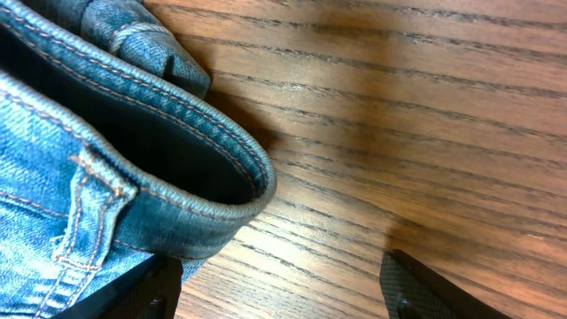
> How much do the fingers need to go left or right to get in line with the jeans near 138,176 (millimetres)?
36 to the left
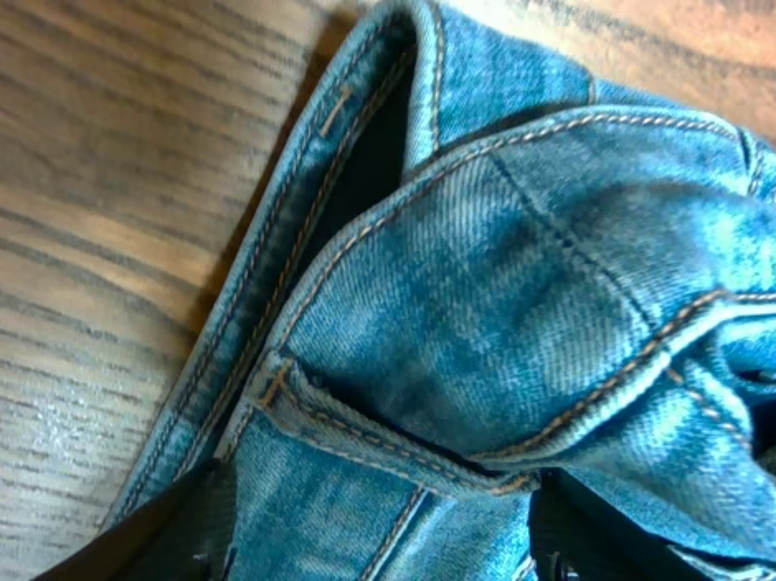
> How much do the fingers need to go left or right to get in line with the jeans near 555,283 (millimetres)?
25 to the right
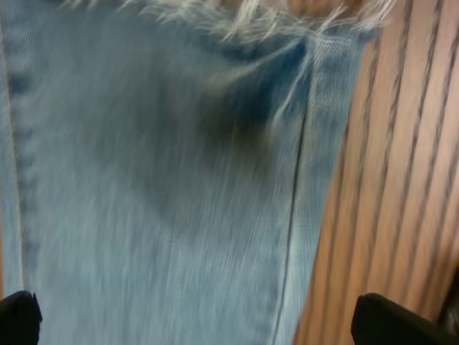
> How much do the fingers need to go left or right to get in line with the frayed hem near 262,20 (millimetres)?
21 to the right
